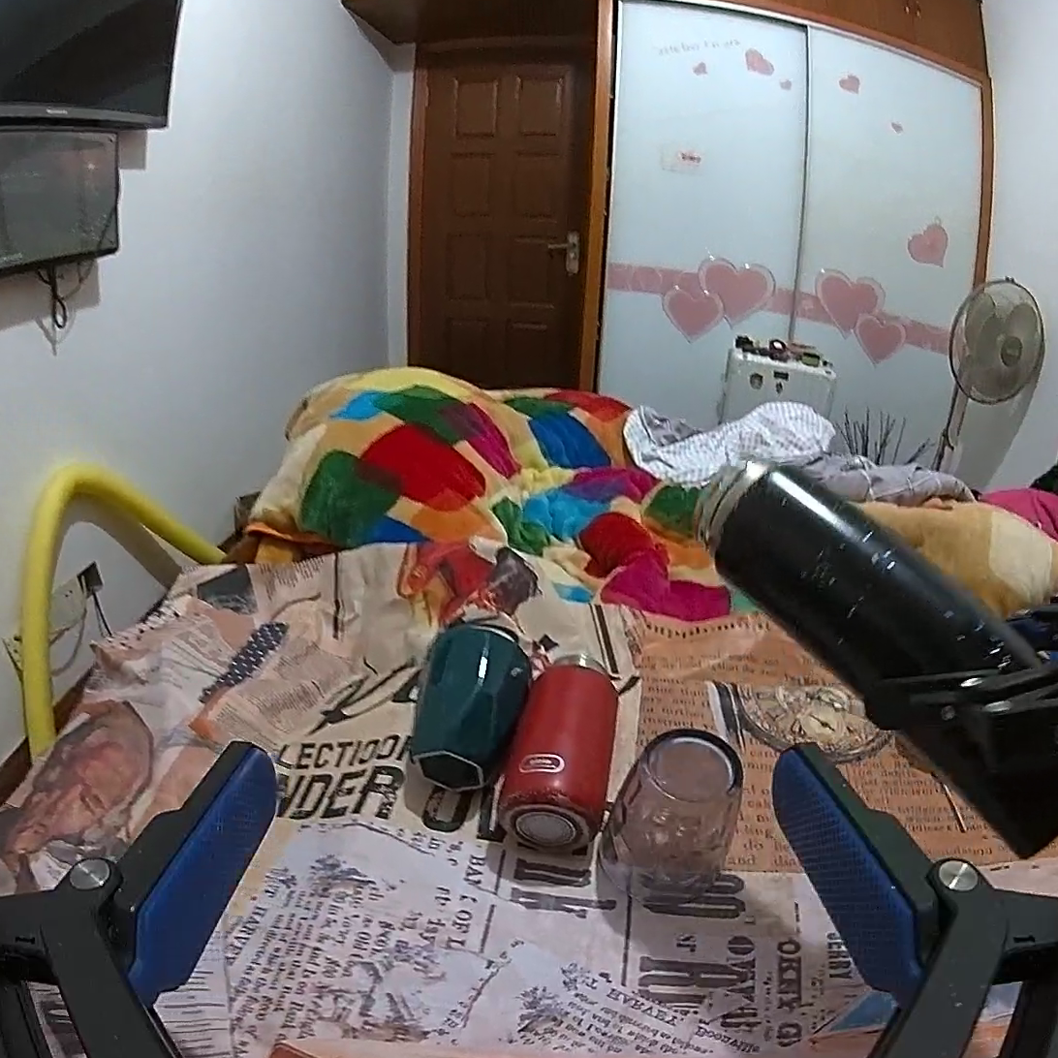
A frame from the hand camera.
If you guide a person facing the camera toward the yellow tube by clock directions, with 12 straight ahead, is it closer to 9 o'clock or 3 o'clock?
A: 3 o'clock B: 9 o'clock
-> A: 3 o'clock
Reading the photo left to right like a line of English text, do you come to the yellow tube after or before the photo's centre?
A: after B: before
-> B: before
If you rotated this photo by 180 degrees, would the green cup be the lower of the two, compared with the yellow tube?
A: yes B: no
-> B: no
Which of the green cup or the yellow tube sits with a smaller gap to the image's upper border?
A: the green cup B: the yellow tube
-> B: the yellow tube
